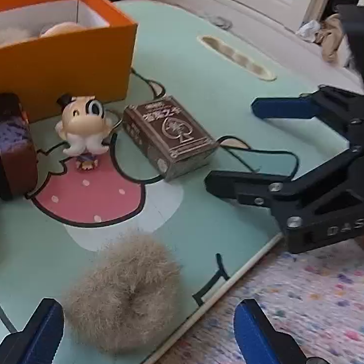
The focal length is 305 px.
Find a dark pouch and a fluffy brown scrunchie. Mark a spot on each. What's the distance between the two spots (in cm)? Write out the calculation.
Dark pouch: pixel (7, 144), depth ≈ 13.7 cm
Fluffy brown scrunchie: pixel (121, 295), depth ≈ 12.9 cm
Difference across the image ≈ 9.2 cm
Depth difference = 13.7 - 12.9 = 0.8 cm
Total distance = √(difference across the image² + depth difference²) = √(9.2² + 0.8²) = 9.2 cm
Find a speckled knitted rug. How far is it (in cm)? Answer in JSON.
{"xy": [363, 327], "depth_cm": 12.2}
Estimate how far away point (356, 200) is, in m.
0.111
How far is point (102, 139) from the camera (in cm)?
17.1
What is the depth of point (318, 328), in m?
0.130
